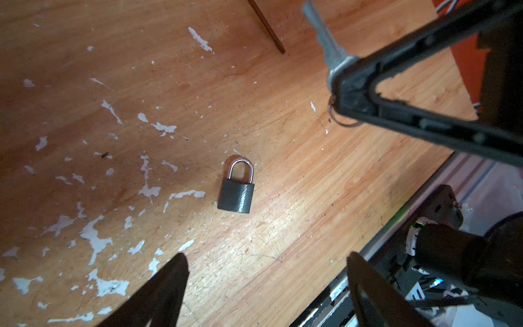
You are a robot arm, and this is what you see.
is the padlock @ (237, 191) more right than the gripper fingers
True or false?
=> False
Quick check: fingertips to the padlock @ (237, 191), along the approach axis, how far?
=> About 8.5 cm
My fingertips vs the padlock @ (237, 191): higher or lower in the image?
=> Lower
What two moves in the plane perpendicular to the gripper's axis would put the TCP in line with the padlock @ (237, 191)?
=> Left 2.6 cm, down 2.0 cm
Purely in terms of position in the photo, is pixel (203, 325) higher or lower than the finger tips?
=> Lower
